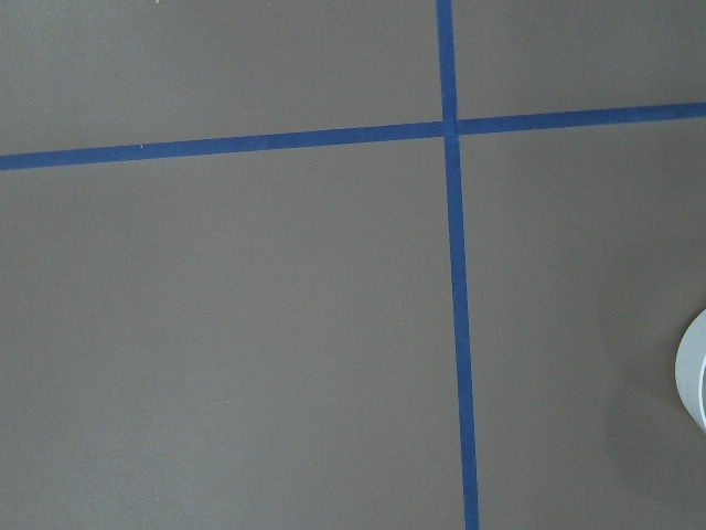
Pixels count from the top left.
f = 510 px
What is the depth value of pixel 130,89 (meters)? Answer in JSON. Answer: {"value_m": 0.345}
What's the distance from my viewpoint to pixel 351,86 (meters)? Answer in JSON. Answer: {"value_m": 0.340}
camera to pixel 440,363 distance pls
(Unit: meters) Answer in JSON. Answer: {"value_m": 0.354}
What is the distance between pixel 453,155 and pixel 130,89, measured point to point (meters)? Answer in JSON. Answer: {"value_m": 0.222}
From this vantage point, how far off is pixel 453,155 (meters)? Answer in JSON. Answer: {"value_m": 0.342}
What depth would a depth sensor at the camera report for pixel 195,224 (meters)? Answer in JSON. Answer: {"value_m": 0.352}
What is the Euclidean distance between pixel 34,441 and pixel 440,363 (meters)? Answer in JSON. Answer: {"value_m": 0.297}
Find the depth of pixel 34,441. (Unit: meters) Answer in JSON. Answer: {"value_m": 0.369}
